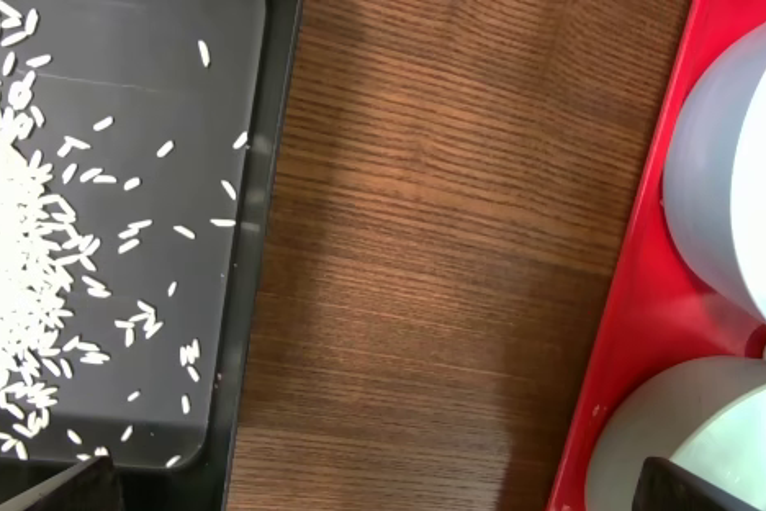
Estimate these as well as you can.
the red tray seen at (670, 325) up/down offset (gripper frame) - down 29 mm
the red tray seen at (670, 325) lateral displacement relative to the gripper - right 113 mm
